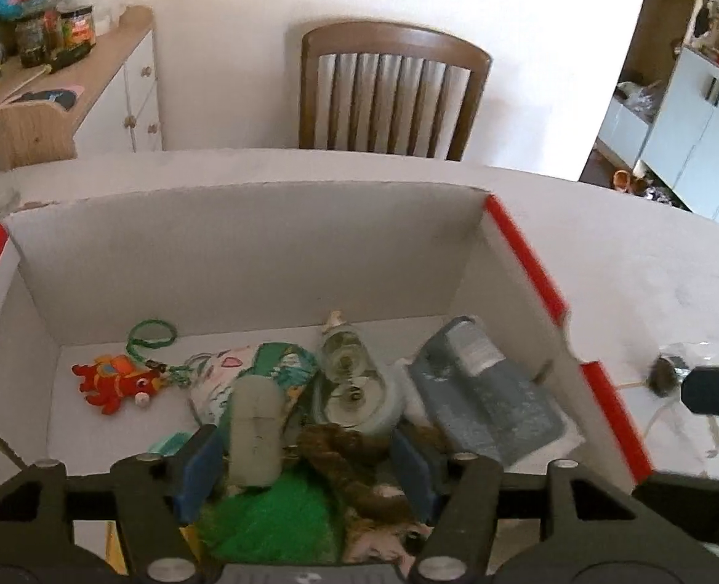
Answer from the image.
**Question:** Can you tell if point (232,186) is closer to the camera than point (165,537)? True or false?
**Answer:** False

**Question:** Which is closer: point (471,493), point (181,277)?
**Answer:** Point (471,493)

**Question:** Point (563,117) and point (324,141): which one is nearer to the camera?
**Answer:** Point (324,141)

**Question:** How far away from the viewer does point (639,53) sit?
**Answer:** 240.3 centimetres

